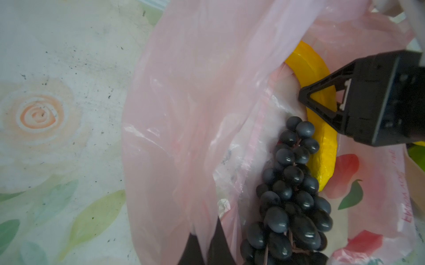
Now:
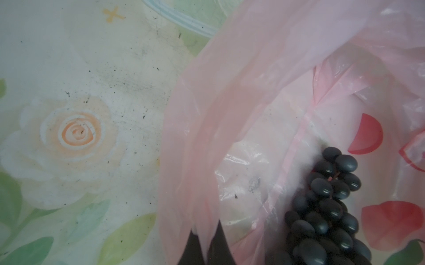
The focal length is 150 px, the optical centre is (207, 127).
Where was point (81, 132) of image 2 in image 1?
[41, 114]
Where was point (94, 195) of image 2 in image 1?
[60, 176]
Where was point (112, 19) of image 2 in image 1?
out of view
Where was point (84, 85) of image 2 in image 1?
[42, 67]
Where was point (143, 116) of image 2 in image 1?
[109, 96]
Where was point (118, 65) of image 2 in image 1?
[79, 45]
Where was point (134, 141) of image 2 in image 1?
[100, 121]
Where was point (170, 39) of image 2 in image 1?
[134, 18]
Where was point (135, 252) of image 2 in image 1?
[107, 227]
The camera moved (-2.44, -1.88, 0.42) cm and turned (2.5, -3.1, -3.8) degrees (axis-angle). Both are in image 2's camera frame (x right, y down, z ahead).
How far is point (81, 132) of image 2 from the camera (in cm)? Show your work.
In image 1: (41, 114)
Lens distortion: small
Without the rotation = (41, 114) rotated by (-2.5, 3.1, 3.8) degrees = (60, 111)
Parallax in x = 60 - 81 = -21 px
Pixels from centre = 60 - 207 = -147 px
Depth = (focal length * move right - pixels from centre * move ahead) / parallax = (150 * (-2.44) - (-147) * 0.42) / (-21) = (-366 - (-61.74)) / (-21) = -304.26 / (-21) = 14.5 cm
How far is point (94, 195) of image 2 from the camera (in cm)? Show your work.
In image 1: (60, 176)
Lens distortion: small
Without the rotation = (60, 176) rotated by (-2.5, 3.1, 3.8) degrees = (70, 171)
Parallax in x = 70 - 94 = -24 px
Pixels from centre = 70 - 207 = -137 px
Depth = (focal length * move right - pixels from centre * move ahead) / parallax = (150 * (-2.44) - (-137) * 0.42) / (-24) = (-366 - (-57.54)) / (-24) = -308.46 / (-24) = 12.9 cm
